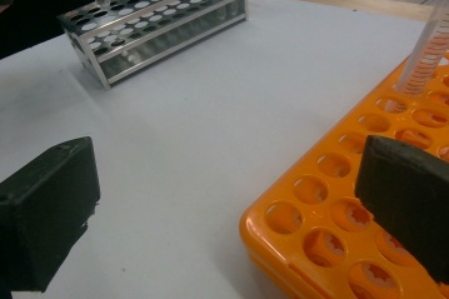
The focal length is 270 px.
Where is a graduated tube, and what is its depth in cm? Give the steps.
Pixel: (430, 49)
Endpoints: (419, 36), (446, 51)
Apparent size = √((446 - 419)² + (51 - 36)²) = 31 px
Actual size ≈ 1.7 cm
Depth = focal length · actual size / apparent size = 270 · 1.7 / 31 = 14.8 cm
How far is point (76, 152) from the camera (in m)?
0.078
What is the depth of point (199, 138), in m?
0.258
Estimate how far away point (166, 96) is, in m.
0.315
